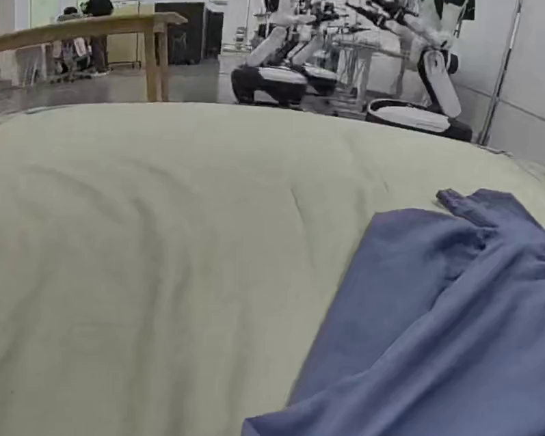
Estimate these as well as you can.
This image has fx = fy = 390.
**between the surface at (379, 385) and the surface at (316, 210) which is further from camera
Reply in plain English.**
Farther: the surface at (316, 210)

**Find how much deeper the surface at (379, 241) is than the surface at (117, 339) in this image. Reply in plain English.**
Roughly 11.8 cm.

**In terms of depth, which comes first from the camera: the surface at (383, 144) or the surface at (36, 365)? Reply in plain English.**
That would be the surface at (36, 365).

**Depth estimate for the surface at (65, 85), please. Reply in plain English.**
Approximately 543.2 cm.

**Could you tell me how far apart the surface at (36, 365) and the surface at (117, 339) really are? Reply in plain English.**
Close to 4.9 cm.

